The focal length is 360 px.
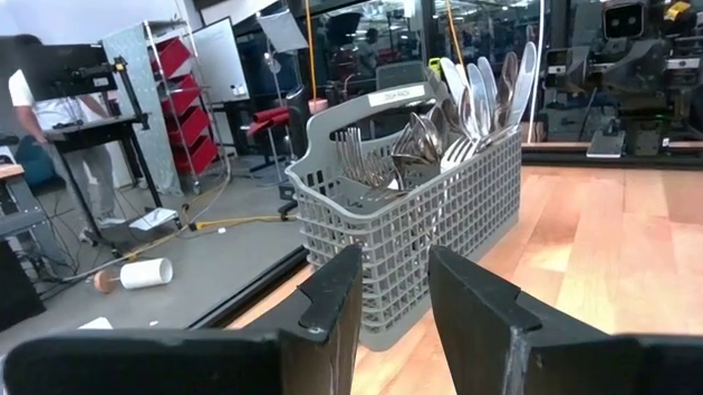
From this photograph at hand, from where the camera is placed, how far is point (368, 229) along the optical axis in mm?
269

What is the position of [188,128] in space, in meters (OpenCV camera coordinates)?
(-1.769, -0.743, 3.916)

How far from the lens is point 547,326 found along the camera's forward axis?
5.9 cm

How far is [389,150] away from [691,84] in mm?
383

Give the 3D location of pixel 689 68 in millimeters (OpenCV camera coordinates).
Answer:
(404, -154, 426)

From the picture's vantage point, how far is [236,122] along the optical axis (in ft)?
14.483

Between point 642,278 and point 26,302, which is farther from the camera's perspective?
point 26,302

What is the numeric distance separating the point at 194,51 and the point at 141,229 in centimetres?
225.2

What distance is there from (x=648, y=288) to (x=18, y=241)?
3165mm

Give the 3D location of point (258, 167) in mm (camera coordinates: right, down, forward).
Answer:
(-1135, -360, 4420)

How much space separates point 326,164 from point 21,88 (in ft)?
9.873

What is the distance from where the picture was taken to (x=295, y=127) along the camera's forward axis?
7.339 feet

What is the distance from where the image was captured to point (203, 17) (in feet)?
13.511

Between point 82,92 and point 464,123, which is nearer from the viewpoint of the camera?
point 464,123

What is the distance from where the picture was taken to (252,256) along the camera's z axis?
241.1 cm

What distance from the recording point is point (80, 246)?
2900 millimetres

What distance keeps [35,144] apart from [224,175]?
1.931m

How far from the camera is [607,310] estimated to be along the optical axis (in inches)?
12.44

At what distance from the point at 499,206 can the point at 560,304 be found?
138 mm

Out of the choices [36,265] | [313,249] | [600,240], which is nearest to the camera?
[313,249]

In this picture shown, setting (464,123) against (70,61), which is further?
(70,61)

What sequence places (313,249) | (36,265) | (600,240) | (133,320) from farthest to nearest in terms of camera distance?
(36,265) > (133,320) > (600,240) > (313,249)

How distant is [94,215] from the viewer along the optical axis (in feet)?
10.062
